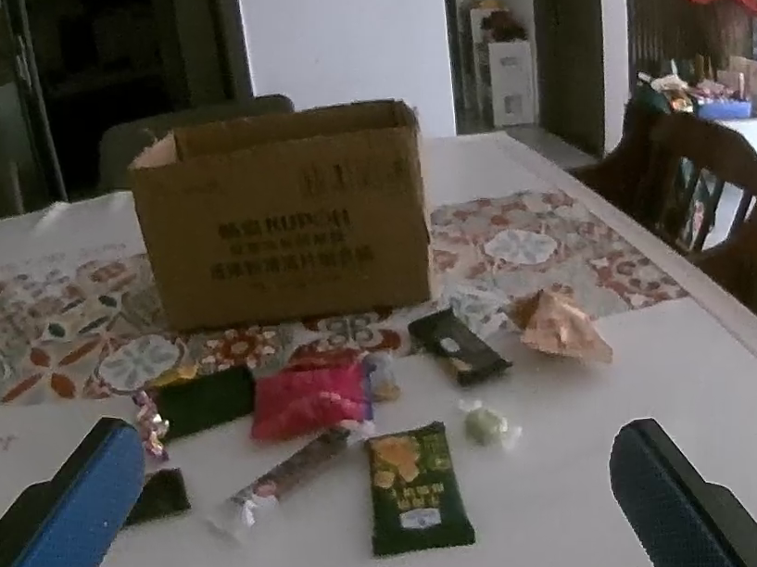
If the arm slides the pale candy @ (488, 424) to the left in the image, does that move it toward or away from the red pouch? Toward
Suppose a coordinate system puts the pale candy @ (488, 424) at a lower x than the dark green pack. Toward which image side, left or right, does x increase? Left
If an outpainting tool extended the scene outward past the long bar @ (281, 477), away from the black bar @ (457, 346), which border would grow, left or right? Left
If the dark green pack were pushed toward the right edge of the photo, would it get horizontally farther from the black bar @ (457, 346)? No
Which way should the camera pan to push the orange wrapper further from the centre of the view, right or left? Left
